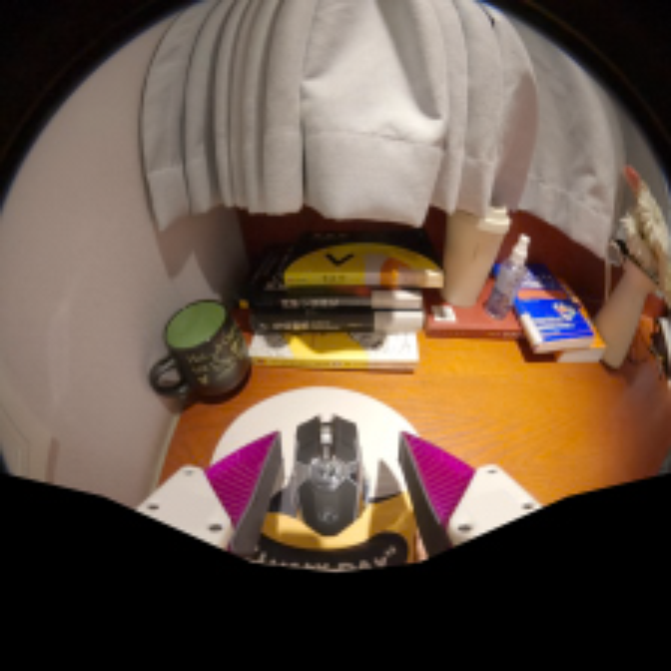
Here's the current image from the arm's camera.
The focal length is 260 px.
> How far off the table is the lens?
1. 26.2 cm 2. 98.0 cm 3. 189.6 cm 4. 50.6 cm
1.
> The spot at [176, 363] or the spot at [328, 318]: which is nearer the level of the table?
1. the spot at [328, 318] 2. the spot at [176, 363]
1.
